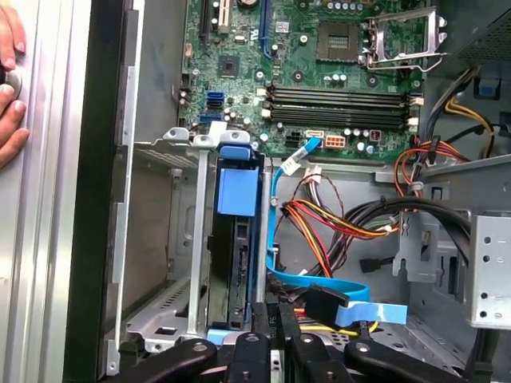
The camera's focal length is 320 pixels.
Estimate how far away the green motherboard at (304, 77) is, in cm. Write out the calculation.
Real size: about 24.4 cm
Edges: (182, 74), (421, 81)
Size in pixels = sqrt((421 - 182)^2 + (81 - 74)^2) = 239 px
Depth = focal length * real size / size in pixels = 320 * 24.4 / 239 = 32.7 cm
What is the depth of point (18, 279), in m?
0.352
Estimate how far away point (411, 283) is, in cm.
31.7
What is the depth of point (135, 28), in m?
0.178
